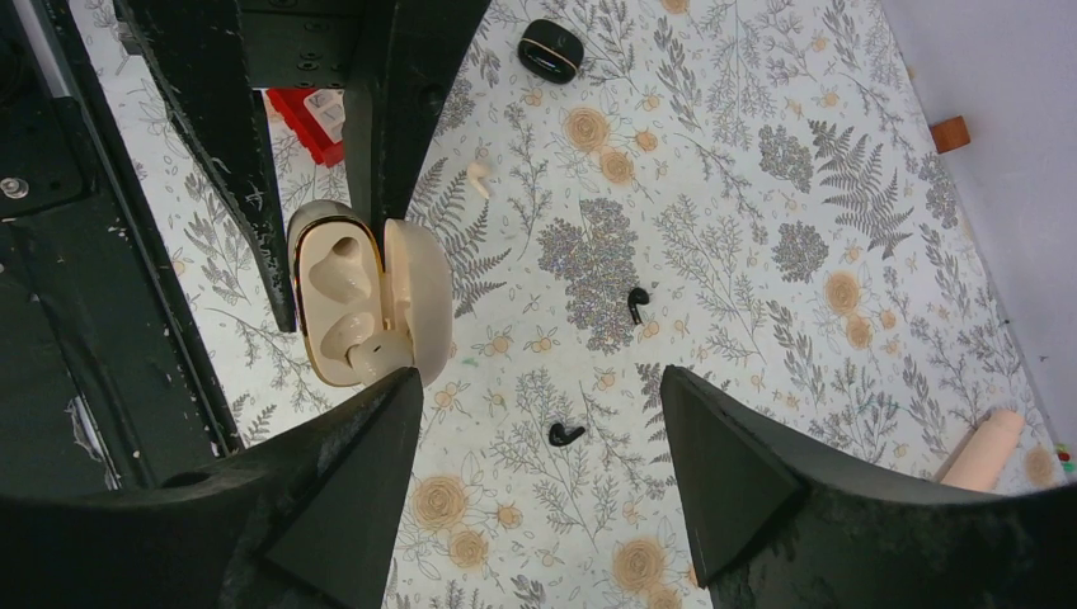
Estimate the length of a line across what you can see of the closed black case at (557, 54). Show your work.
Real span: about 5.2 cm
Edges: (522, 37), (580, 66)
Span in the image = sqrt((580 - 522)^2 + (66 - 37)^2) = 65 px
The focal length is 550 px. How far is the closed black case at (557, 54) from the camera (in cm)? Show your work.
Depth = focal length * real span / span in the image = 550 * 5.2 / 65 = 44.0 cm
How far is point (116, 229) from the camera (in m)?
0.375
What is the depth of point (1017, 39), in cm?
49.3
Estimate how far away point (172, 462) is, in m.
0.371
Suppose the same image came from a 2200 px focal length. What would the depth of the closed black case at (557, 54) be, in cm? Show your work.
Depth = focal length * real span / span in the image = 2200 * 5.2 / 65 = 176.0 cm
